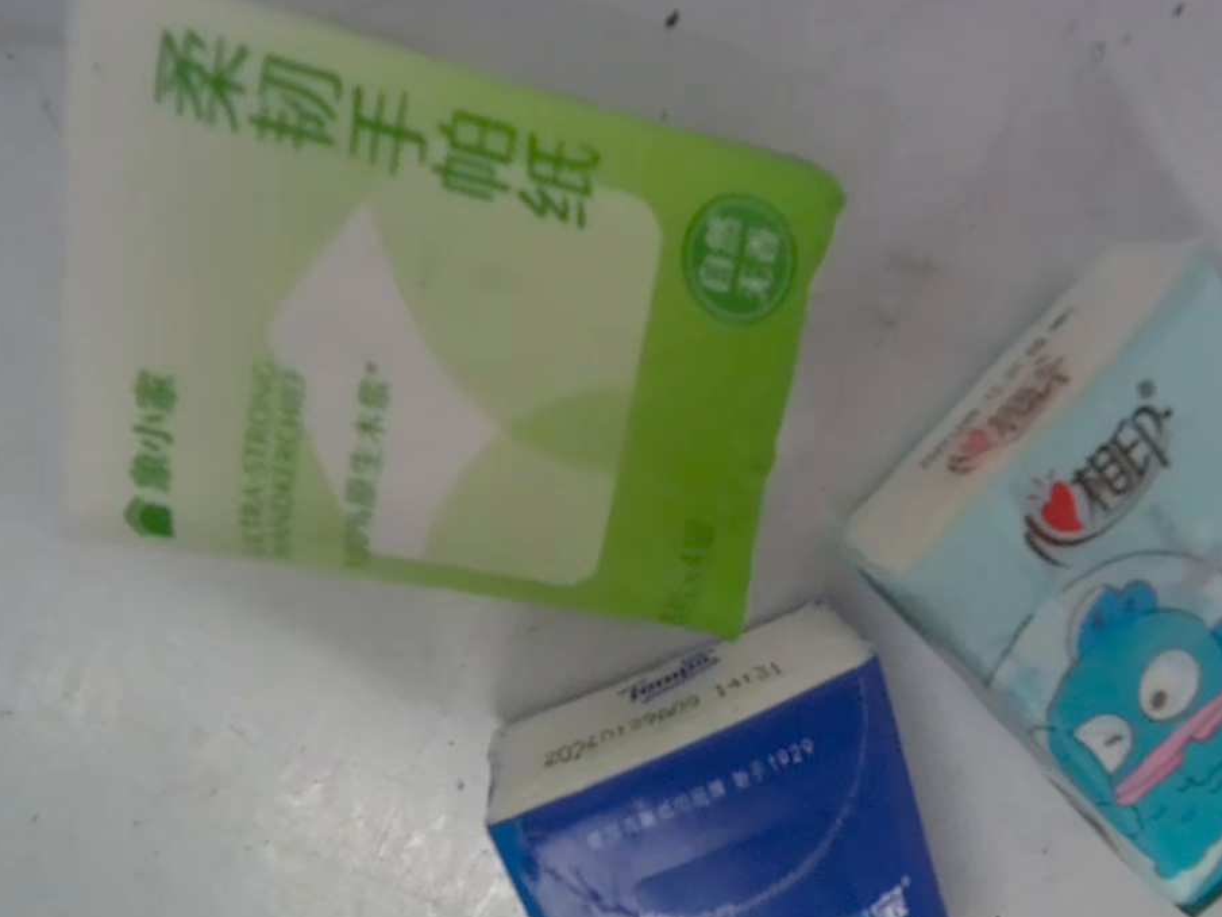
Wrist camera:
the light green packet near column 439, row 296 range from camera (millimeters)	89
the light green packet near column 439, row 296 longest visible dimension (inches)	2.8
